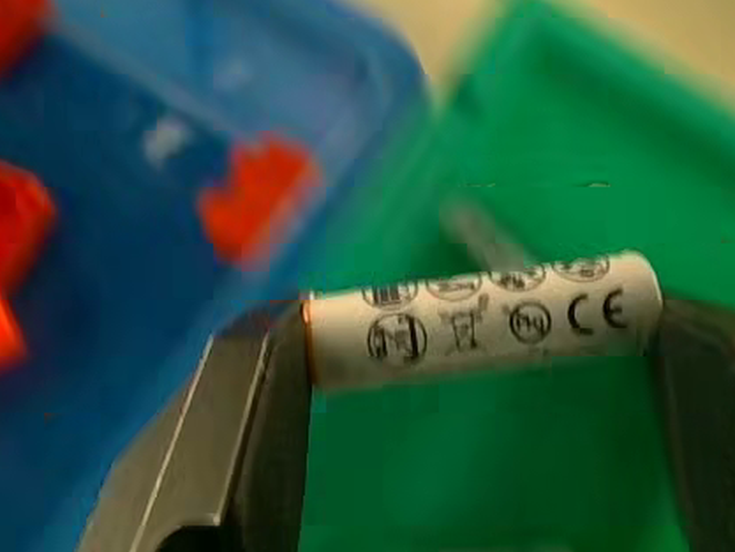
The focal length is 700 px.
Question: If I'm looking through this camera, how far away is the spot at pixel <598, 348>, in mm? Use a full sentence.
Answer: The camera sees the spot at pixel <598, 348> at a depth of 92 mm.

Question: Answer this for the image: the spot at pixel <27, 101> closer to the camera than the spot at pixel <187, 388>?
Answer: Nope.

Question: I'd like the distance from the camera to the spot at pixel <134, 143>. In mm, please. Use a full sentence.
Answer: The photo places the spot at pixel <134, 143> at a depth of 188 mm.

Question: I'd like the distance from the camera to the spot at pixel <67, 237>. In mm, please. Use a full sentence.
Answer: The estimated depth of the spot at pixel <67, 237> from the camera is 177 mm.

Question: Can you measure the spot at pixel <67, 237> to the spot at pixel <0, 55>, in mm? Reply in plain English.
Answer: Straight-line distance, the spot at pixel <67, 237> to the spot at pixel <0, 55>: 54 mm.

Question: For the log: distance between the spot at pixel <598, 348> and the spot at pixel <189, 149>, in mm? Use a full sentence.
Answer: Taking depth into account, the spot at pixel <598, 348> and the spot at pixel <189, 149> are 133 mm apart.

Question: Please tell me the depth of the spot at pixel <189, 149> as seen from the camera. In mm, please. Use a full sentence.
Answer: Judging by eye, the spot at pixel <189, 149> is 189 mm from the camera.

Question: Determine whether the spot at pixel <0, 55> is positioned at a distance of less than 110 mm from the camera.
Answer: Nope.

